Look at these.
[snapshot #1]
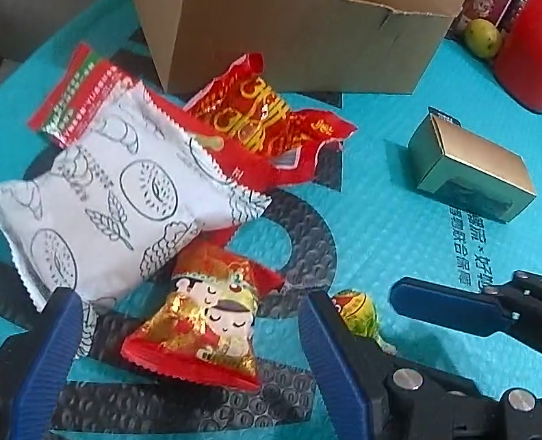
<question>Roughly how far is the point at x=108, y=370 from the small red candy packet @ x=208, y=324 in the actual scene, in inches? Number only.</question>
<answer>1.9</answer>
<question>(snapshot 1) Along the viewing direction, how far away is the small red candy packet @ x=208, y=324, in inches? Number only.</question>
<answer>5.9</answer>
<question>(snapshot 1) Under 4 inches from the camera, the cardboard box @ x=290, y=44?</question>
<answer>No</answer>
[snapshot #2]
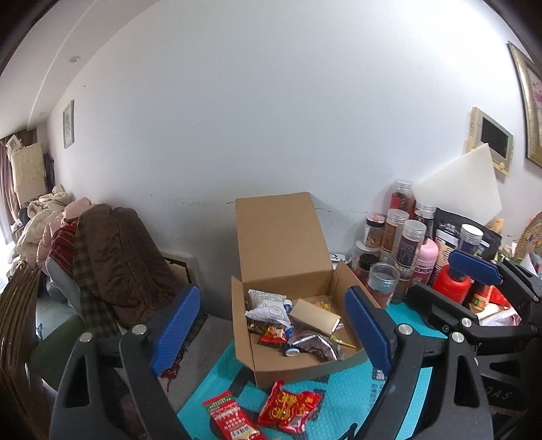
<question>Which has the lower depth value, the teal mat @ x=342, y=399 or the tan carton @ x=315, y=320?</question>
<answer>teal mat</answer>
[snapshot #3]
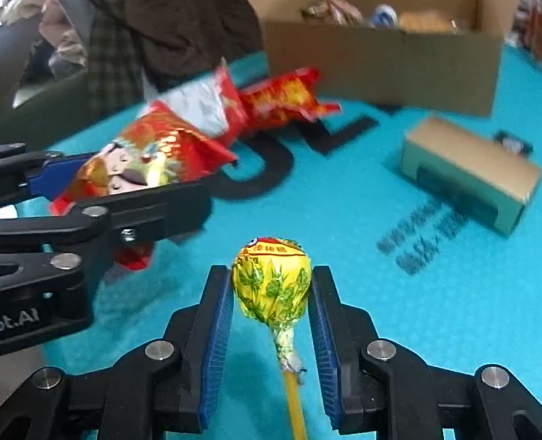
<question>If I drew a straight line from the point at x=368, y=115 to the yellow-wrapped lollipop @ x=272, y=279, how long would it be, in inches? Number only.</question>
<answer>10.8</answer>
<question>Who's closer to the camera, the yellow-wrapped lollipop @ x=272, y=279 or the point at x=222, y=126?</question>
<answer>yellow-wrapped lollipop @ x=272, y=279</answer>
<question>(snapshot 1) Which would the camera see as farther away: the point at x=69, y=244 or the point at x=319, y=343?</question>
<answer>point at x=69, y=244</answer>
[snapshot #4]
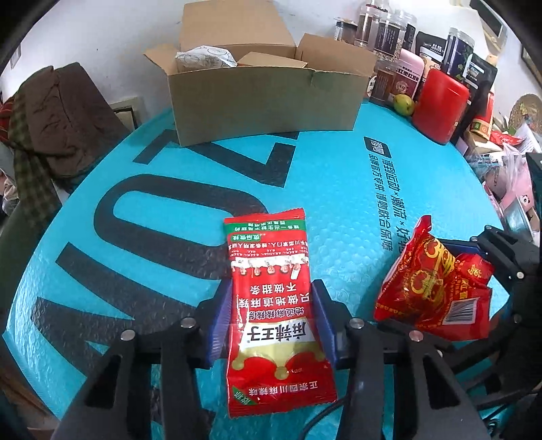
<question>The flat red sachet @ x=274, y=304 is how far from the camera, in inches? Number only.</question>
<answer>4.3</answer>
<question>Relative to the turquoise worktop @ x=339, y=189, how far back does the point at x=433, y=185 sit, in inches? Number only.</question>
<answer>1.2</answer>
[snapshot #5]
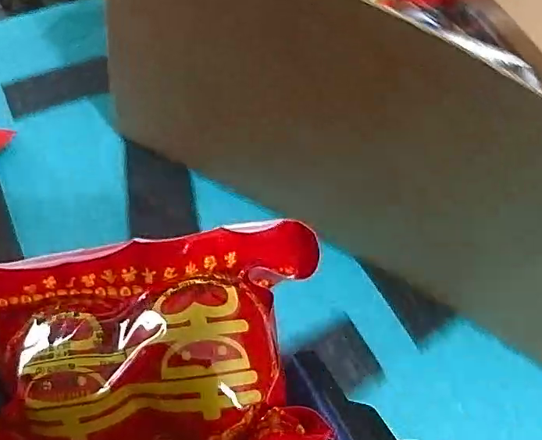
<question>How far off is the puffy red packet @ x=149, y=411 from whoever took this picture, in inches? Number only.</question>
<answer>3.4</answer>
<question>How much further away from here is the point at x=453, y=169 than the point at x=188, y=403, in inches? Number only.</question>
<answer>1.3</answer>
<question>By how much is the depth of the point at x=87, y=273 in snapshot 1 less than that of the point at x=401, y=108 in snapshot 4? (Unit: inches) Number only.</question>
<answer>7.5</answer>
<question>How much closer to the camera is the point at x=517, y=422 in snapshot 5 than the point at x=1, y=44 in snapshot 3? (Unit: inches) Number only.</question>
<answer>25.1</answer>
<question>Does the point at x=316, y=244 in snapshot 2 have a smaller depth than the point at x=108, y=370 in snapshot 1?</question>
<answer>No</answer>
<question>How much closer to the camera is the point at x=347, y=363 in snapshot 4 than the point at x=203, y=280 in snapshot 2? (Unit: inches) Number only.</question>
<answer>35.2</answer>
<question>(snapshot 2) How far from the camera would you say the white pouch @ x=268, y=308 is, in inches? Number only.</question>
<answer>15.1</answer>
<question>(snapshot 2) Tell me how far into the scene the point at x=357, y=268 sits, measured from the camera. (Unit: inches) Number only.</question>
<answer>21.0</answer>
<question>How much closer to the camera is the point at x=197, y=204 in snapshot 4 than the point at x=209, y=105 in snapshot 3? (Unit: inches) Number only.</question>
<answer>6.1</answer>
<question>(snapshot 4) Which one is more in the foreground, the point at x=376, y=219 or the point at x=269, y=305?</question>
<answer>point at x=269, y=305</answer>
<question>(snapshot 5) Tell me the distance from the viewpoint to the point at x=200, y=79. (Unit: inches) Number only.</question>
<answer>5.6</answer>
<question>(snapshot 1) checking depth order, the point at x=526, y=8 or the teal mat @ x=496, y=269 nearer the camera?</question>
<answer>teal mat @ x=496, y=269</answer>
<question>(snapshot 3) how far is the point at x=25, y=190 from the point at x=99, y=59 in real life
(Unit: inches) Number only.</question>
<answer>29.3</answer>
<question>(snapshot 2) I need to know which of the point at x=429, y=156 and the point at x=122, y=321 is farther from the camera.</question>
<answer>point at x=122, y=321</answer>
